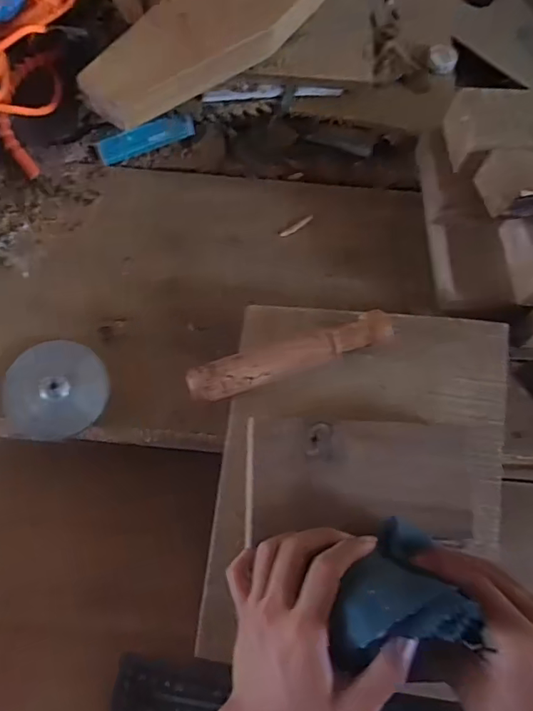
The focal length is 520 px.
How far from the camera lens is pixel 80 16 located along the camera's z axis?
57.4 cm

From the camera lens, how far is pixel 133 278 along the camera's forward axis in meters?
0.519

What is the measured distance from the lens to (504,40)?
0.917m

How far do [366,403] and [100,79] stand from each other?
0.393 m

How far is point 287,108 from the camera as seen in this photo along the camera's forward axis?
0.585m

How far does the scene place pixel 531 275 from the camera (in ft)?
1.697

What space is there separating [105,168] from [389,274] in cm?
33.8

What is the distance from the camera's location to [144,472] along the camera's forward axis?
1.700ft

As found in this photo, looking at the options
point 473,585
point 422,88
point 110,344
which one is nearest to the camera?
point 473,585

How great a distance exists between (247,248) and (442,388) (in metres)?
0.236

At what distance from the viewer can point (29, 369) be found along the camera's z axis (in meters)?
0.446

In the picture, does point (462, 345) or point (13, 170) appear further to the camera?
point (13, 170)

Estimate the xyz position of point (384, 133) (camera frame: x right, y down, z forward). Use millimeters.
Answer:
(129, -248, 604)

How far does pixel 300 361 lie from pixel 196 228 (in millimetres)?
205

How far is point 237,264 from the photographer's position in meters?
0.536

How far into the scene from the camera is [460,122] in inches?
21.62

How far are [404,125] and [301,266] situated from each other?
20.3 centimetres

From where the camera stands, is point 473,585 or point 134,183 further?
point 134,183

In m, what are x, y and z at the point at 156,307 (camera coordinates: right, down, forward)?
(-0.112, -0.048, 0.510)

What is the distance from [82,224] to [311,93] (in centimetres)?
28.8

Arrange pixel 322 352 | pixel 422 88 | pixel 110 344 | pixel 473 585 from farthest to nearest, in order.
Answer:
pixel 422 88 > pixel 110 344 > pixel 322 352 > pixel 473 585

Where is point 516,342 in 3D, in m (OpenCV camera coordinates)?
(0.240, -0.013, 0.539)
